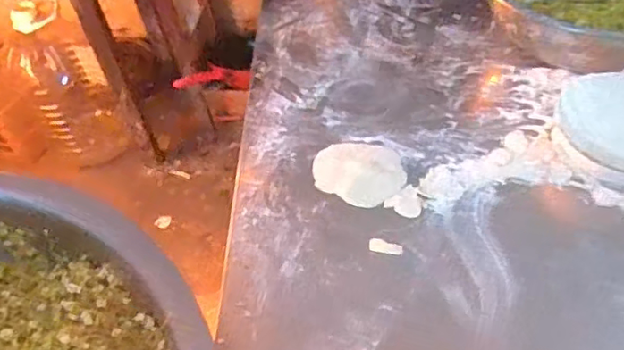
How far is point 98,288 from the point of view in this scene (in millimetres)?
680

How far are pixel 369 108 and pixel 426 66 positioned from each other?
0.416 ft

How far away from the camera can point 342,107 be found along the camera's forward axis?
0.844 m

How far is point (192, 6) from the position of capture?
6.804 ft

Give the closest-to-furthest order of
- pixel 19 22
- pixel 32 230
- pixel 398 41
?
pixel 32 230
pixel 398 41
pixel 19 22

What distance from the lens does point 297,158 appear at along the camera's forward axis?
0.780 metres

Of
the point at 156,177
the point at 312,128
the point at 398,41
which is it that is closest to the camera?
the point at 312,128

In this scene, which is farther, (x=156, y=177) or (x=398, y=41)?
(x=156, y=177)

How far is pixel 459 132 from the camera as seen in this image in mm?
786

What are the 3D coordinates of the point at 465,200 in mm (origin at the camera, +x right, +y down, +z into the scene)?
(187, 31, 705)

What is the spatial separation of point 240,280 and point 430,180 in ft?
0.867

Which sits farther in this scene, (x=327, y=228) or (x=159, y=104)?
(x=159, y=104)

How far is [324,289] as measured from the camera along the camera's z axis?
2.080 feet

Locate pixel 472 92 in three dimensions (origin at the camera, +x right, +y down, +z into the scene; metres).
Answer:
(0.232, -0.119, 0.843)

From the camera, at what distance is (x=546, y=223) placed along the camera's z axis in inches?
26.52

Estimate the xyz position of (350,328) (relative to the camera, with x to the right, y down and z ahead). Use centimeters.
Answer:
(4.1, 15.9, 60.0)

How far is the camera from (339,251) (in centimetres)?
66.8

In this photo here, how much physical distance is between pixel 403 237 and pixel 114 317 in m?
0.332

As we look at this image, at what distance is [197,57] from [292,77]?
43.07 inches

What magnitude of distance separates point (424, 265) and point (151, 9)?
63.61 inches

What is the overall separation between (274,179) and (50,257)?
281mm

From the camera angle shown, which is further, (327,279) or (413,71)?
(413,71)

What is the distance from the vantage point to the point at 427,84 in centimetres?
86.1
